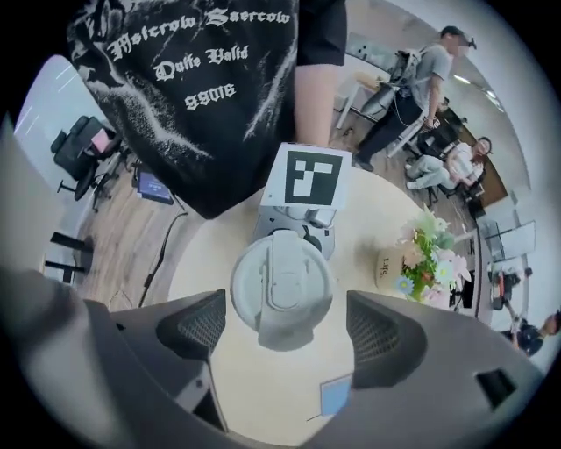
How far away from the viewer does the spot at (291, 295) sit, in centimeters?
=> around 8.7 cm
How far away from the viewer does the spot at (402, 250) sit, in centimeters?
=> around 23.5 cm
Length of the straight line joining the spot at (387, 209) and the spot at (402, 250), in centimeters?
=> around 19.2 cm
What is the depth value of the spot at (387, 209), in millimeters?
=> around 372 mm
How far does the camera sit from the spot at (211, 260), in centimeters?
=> around 27.8 cm
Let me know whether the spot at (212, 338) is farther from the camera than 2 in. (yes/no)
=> yes
